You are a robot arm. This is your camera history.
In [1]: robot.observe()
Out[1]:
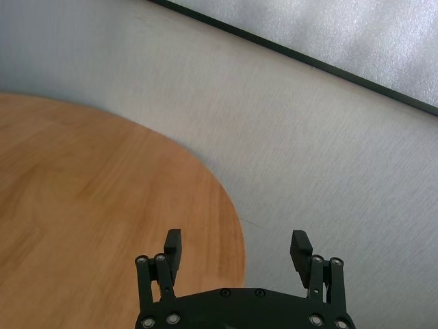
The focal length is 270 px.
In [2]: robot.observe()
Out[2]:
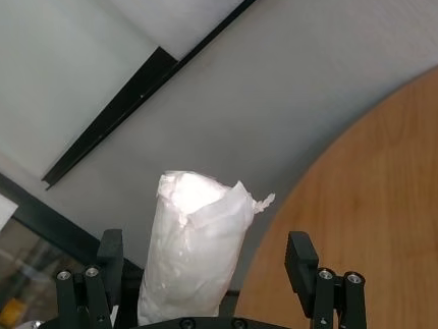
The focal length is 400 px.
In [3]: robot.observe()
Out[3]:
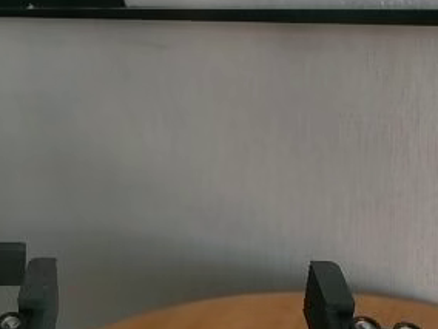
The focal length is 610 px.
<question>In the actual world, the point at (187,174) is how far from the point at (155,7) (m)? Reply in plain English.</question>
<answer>They're about 0.194m apart.</answer>
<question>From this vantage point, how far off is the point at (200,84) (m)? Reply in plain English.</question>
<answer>Looks like 0.625m.</answer>
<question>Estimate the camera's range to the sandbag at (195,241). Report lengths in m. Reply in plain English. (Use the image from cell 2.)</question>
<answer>0.184m.</answer>
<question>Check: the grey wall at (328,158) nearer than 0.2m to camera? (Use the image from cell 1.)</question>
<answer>No.</answer>
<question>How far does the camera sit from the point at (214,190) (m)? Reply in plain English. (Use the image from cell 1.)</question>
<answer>Around 0.470m.</answer>
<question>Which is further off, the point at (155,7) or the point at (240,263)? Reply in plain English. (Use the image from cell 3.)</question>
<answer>That would be the point at (240,263).</answer>
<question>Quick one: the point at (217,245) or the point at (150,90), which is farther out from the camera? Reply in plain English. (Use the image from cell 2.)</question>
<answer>The point at (150,90) is farther.</answer>
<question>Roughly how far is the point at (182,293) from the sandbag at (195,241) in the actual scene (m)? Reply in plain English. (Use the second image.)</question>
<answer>It's about 0.024m.</answer>
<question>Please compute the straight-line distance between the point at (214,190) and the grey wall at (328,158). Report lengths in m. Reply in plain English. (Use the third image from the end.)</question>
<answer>Straight line: 0.232m.</answer>
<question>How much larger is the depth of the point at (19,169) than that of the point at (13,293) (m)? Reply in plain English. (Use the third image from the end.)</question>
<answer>The point at (19,169) is farther by 0.127m.</answer>
